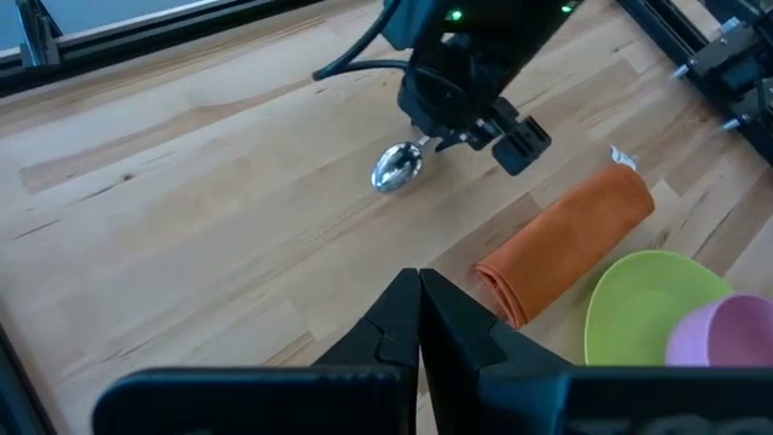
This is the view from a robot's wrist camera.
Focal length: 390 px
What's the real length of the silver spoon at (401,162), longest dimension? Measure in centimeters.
6.3 cm
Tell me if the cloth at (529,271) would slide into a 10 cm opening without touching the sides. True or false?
true
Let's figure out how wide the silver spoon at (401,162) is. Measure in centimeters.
4.0 cm
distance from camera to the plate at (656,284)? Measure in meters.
0.439 m
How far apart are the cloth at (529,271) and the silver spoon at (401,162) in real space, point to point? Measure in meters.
0.165 m
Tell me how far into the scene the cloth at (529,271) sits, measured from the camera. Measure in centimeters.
37.6 cm
